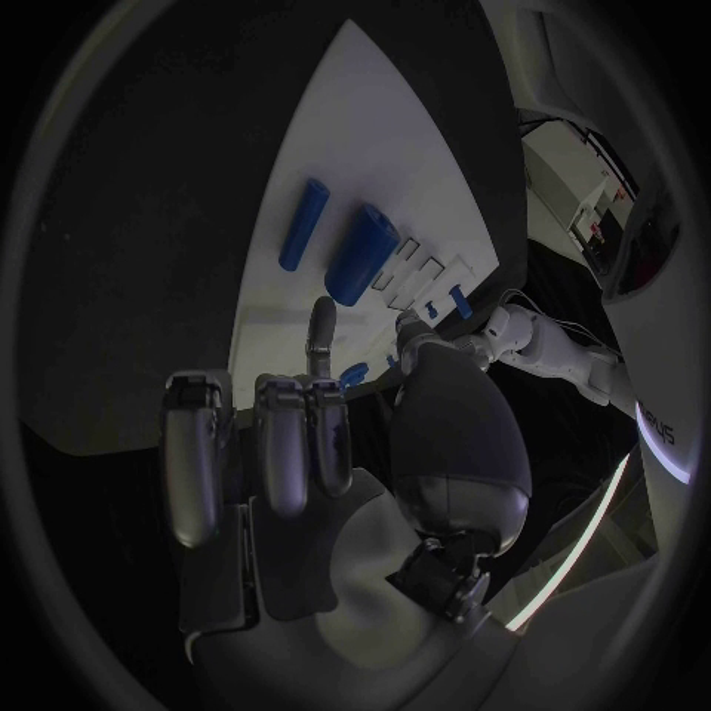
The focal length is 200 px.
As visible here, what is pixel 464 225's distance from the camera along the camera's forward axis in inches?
7.44

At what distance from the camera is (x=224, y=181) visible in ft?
0.260

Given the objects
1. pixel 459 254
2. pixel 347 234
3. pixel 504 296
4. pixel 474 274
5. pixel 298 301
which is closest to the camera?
pixel 347 234

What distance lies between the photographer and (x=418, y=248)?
0.555 feet

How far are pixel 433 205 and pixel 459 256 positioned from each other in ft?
0.355

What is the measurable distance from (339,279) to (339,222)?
0.112 ft

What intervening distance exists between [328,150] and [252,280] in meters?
0.090

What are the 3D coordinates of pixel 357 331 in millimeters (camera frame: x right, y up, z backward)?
(10, 26, -269)

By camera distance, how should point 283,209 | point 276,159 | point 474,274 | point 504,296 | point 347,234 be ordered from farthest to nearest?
point 504,296 → point 474,274 → point 347,234 → point 283,209 → point 276,159

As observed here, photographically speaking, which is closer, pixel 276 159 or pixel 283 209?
pixel 276 159

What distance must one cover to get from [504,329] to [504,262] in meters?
0.124

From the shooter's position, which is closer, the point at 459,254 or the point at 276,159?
the point at 276,159

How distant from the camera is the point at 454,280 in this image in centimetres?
26.6

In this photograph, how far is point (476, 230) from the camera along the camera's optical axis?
0.204 m

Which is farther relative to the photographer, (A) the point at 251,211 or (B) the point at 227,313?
(B) the point at 227,313

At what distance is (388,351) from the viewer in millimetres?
396

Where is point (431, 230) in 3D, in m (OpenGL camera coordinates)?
(0.081, 0.101, -0.176)

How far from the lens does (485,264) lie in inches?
11.16

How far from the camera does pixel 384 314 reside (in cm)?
27.6

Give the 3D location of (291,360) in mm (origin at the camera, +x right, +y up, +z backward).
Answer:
(-72, -5, -234)

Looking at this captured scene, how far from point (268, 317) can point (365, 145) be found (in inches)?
5.22

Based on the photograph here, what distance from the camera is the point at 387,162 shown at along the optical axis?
0.109 meters

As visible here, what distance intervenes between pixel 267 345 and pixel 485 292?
1.515 feet
